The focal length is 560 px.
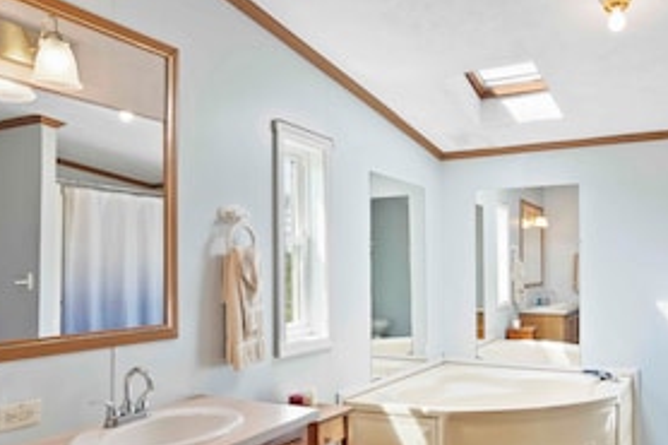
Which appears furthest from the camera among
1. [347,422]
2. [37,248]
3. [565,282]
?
[565,282]

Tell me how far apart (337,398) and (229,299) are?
111cm

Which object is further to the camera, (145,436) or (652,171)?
(652,171)

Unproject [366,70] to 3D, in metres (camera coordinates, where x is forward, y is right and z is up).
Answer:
(3.37, 0.23, 0.87)

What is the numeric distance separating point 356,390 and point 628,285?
2.12 meters

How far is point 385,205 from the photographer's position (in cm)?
445

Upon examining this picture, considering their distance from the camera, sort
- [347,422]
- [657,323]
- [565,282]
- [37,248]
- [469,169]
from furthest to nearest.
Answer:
1. [565,282]
2. [469,169]
3. [657,323]
4. [347,422]
5. [37,248]

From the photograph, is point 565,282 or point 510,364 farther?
point 565,282

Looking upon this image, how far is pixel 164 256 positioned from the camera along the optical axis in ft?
7.64

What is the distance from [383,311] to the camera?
4.35m

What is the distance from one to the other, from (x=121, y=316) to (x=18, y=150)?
2.09 ft

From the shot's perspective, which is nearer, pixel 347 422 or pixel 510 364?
pixel 347 422

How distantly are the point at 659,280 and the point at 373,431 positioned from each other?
2.29m

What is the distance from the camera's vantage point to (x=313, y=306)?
3.19m

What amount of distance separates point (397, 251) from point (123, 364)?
8.47ft

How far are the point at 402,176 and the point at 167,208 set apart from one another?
80.8 inches

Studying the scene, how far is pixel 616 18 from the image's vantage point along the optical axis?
2306 mm

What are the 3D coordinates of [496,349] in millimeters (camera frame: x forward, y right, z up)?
(4543, 1430, -1111)

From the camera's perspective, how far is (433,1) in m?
2.59

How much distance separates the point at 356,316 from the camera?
11.4 feet

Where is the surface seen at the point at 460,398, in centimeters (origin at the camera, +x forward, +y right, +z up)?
(379, 93, -127)

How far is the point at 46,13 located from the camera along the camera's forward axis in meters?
2.09

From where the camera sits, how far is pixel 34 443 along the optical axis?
1.87 m
